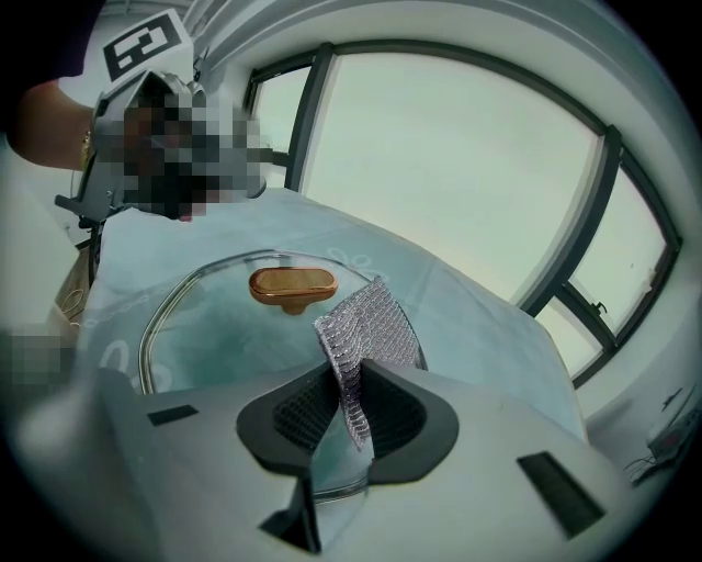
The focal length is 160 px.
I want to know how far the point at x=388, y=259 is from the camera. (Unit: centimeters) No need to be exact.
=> 40
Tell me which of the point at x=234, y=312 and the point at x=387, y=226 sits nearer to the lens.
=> point at x=234, y=312
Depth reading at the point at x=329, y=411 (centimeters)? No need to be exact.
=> 9
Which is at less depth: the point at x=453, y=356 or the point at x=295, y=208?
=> point at x=453, y=356
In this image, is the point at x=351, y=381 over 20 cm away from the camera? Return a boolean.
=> False
